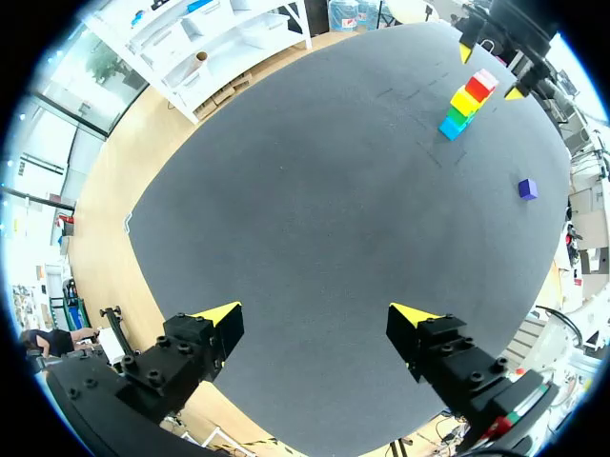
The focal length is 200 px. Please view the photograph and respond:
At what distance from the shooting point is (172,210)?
0.280m

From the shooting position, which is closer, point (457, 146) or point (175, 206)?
point (457, 146)

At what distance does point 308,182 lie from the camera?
25.7cm

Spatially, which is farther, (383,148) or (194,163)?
(194,163)

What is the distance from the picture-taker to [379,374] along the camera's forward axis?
0.218m

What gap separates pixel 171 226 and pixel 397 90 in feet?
1.479

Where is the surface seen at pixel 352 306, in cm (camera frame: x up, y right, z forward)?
(-9.1, 4.7, 23.5)

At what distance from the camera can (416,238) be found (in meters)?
0.234

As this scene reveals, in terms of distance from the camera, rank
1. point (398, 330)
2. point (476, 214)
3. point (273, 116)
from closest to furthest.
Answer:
point (398, 330) < point (476, 214) < point (273, 116)

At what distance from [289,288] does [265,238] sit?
0.071m

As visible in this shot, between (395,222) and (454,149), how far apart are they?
0.166 meters

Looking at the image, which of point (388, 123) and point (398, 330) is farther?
point (388, 123)

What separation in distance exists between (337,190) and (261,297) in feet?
0.560

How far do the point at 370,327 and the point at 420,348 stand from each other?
17.9cm

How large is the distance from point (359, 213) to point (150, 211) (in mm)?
373

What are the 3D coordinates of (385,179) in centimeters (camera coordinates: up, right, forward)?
(7.1, 9.4, 24.6)

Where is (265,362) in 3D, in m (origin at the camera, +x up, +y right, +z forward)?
(-0.185, -0.070, 0.238)

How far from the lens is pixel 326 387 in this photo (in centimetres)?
22.5

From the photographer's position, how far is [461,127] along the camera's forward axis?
8.11 inches

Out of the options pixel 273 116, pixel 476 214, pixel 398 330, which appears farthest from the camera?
pixel 273 116

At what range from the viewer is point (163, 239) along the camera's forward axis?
27.7cm

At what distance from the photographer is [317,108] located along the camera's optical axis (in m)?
0.268

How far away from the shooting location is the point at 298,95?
0.275 metres
